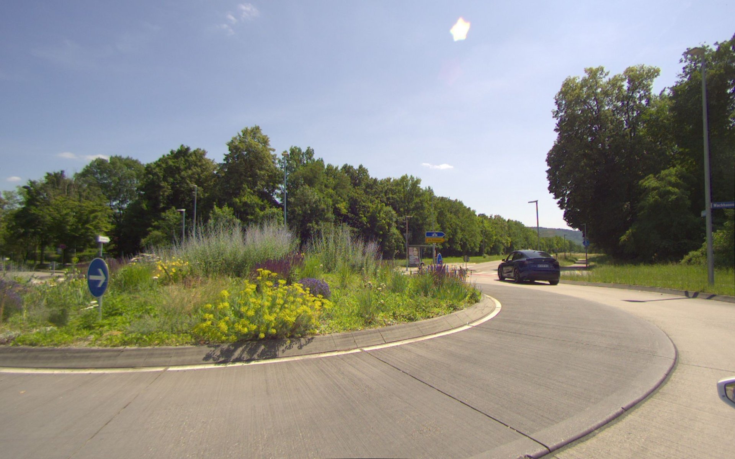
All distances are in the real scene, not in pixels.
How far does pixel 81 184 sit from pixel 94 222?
1261 cm

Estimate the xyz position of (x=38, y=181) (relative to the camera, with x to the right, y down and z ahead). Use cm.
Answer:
(-4438, -647, 5044)

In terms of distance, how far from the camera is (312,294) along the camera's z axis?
6684 mm

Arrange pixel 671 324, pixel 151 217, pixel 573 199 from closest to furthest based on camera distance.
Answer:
pixel 671 324, pixel 573 199, pixel 151 217

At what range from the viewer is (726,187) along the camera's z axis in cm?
3570

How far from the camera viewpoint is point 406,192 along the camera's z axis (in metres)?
70.1

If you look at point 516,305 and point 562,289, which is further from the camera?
point 562,289

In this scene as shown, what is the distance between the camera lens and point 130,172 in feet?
197

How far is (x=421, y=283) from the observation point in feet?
28.4

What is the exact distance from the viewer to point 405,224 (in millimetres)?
70582

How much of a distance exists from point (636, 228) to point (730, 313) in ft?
97.5

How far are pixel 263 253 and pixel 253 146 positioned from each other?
4585cm

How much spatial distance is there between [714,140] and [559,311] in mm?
41534

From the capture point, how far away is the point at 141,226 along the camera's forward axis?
5137 centimetres

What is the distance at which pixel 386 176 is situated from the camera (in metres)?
74.2

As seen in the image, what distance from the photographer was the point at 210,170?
51488 mm

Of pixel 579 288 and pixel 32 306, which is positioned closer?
pixel 32 306

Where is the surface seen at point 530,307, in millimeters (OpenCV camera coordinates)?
(3597, 1625, 8470)

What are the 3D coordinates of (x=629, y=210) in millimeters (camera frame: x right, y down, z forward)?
(28099, -2316, 40773)

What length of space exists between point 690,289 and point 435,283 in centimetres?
1060

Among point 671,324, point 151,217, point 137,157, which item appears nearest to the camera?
point 671,324

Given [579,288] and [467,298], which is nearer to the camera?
[467,298]

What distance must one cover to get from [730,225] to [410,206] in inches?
1965
